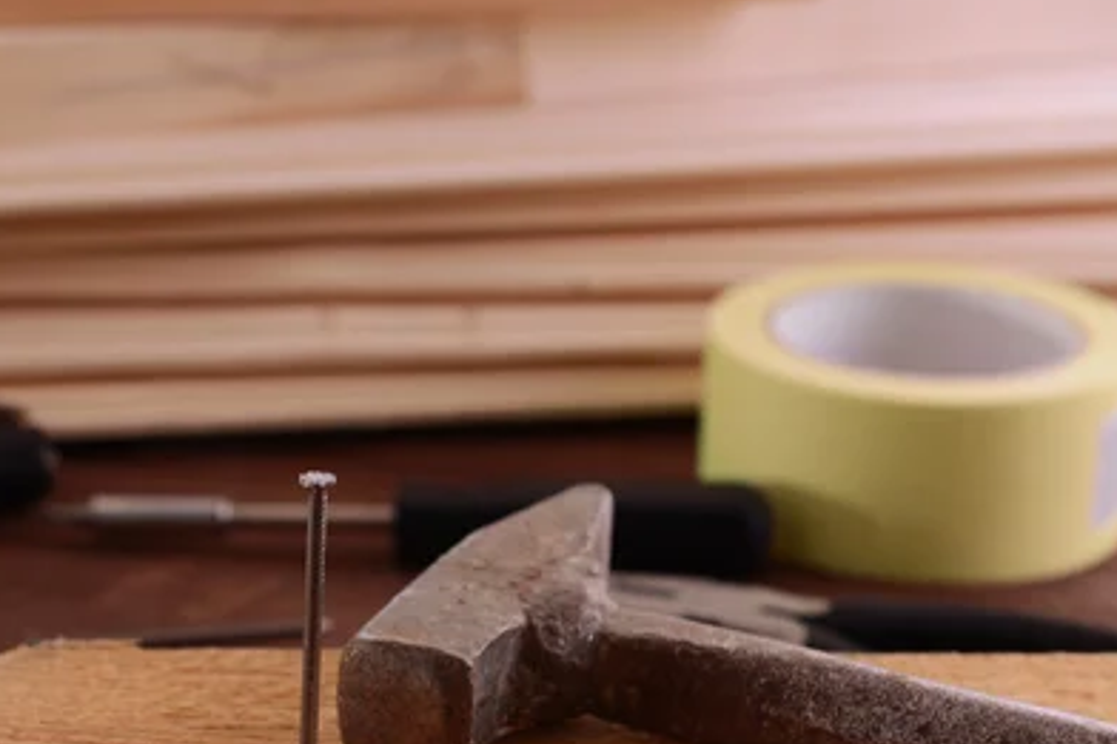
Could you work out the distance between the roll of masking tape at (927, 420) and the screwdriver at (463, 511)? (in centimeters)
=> roughly 10.7 cm
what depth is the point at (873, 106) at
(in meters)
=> roughly 0.934 m
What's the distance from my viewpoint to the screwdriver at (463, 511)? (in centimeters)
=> roughly 84.0 cm
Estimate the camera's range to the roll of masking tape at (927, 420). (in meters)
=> roughly 0.823 m
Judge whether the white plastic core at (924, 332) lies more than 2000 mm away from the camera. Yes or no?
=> no
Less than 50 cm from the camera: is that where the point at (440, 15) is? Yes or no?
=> no
